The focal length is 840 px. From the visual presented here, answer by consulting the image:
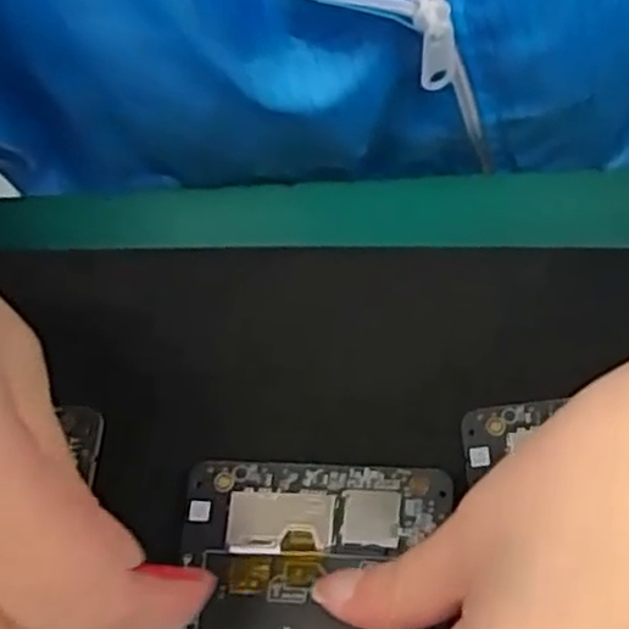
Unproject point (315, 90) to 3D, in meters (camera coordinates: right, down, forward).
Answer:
(0.002, -0.064, 0.257)

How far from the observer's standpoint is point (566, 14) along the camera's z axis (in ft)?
0.776

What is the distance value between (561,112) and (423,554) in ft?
0.529

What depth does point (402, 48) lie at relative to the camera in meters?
0.247

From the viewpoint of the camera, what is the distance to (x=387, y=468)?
23.2cm

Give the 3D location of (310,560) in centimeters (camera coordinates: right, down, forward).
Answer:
(0.0, 6.6, 22.5)

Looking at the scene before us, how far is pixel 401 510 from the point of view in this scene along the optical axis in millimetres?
225

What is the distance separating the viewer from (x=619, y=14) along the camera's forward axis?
23.7 cm

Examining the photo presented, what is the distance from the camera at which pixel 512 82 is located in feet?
0.864

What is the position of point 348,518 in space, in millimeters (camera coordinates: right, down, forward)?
(10, 56, 226)

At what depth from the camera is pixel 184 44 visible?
0.822ft

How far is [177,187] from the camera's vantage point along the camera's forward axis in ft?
1.085

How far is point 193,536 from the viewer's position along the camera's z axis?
0.234m
